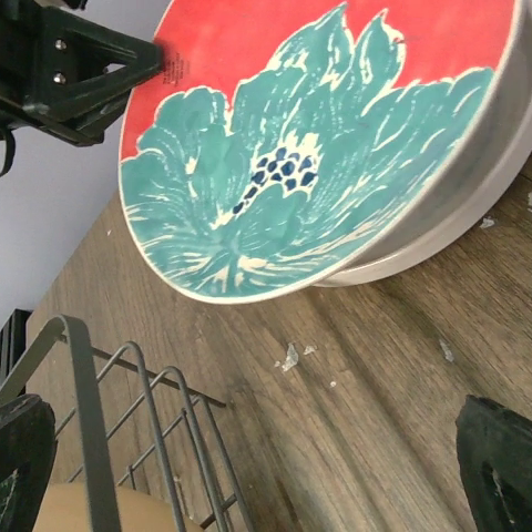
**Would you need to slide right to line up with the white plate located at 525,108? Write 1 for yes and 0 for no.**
1

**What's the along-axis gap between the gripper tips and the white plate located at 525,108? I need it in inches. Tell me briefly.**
Estimated 3.9 in.

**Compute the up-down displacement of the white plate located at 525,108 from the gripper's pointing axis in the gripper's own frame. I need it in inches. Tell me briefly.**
Around 2.3 in up, I think.

